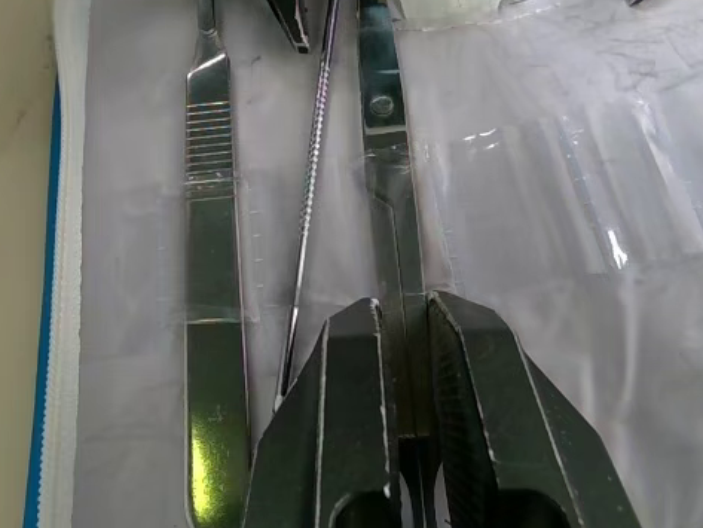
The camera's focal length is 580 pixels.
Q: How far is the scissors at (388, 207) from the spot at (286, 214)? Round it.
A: about 2 cm
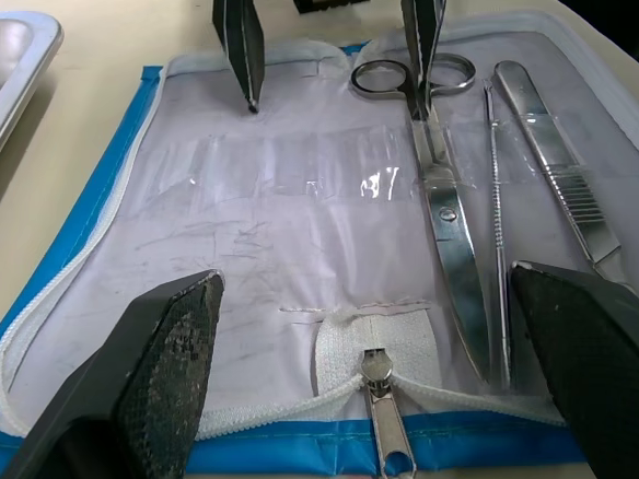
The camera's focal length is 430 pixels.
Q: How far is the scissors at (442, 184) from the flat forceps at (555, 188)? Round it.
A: about 3 cm
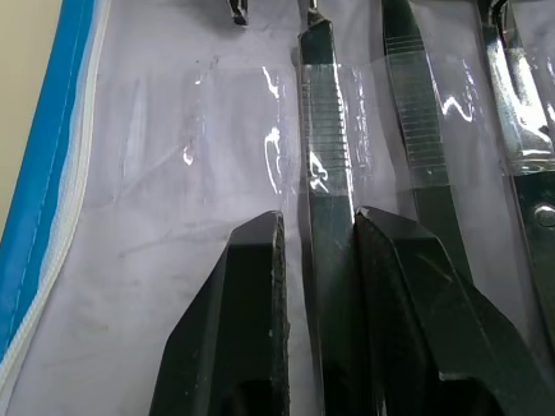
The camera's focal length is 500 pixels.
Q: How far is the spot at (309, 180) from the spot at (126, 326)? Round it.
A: about 5 cm
